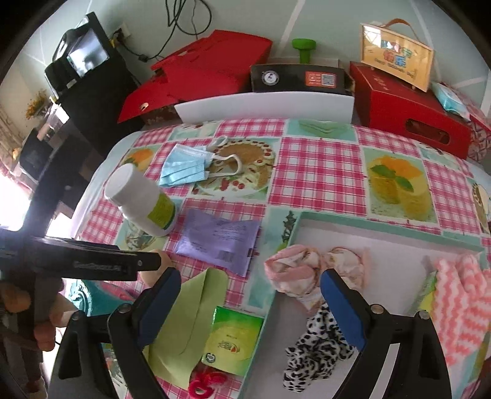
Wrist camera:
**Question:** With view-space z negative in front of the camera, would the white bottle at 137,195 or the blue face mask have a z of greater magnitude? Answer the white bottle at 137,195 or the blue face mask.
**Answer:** The blue face mask

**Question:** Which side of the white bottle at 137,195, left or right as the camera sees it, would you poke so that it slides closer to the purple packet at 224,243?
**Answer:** Left

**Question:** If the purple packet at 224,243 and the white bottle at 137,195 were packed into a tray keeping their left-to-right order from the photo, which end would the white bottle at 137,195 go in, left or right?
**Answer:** Left

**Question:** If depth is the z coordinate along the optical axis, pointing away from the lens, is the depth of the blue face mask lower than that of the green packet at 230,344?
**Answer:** No

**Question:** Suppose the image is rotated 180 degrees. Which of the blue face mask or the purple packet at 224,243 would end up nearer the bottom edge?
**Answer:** The blue face mask

